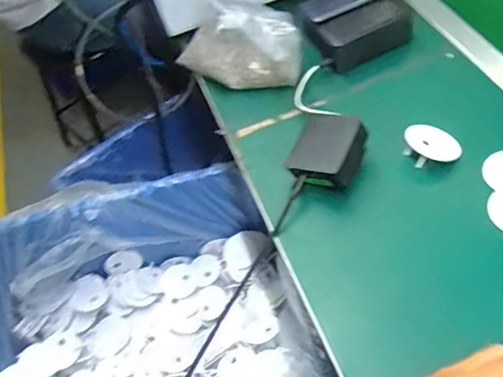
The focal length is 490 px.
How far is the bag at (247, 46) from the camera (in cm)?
64.8
